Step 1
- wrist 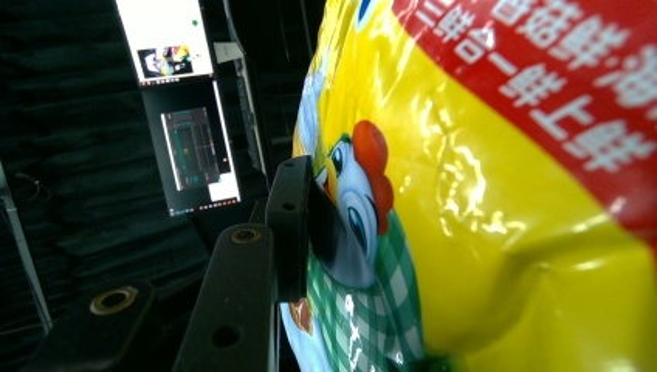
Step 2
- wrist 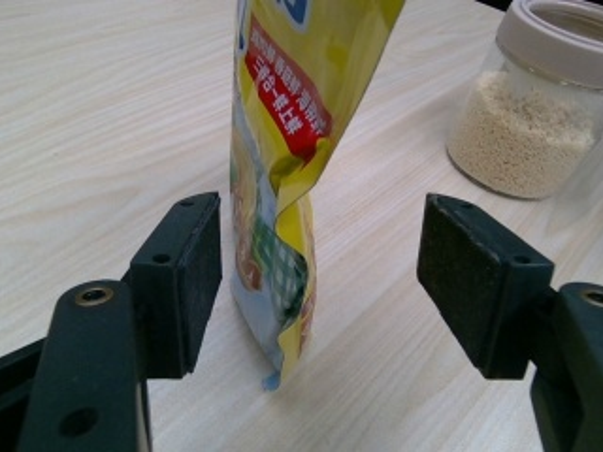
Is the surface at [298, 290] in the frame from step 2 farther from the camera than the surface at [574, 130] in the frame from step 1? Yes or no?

Yes

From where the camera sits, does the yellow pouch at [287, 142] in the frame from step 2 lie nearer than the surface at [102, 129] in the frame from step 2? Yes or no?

Yes

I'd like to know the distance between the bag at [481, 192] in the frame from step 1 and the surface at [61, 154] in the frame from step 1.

3.01 metres

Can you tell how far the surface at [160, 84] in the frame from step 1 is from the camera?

1.95 metres

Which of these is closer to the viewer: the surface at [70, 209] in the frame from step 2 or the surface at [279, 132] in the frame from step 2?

The surface at [279, 132] in the frame from step 2

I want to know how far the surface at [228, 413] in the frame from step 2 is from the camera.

0.15 metres

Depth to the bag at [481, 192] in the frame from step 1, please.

0.05 metres

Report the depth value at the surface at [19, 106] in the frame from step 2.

0.26 metres

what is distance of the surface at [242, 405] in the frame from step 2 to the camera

0.15 metres

